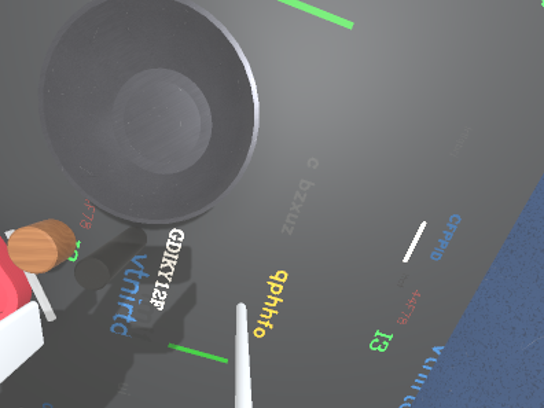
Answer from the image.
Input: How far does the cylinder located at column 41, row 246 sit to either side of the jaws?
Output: Just about 10.1 cm to the left.
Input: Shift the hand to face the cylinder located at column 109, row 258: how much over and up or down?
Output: Move 3.6 cm to the left and 0.8 cm up to align with the cylinder located at column 109, row 258.
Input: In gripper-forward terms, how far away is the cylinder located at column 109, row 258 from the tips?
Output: It's 5.9 cm.
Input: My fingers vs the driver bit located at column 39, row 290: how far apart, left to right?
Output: I'd say 12.6 cm to the left.
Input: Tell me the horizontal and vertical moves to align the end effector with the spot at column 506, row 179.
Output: Roughly 24.8 cm to the right and 5.1 cm up.
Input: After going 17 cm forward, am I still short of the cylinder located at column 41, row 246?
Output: no
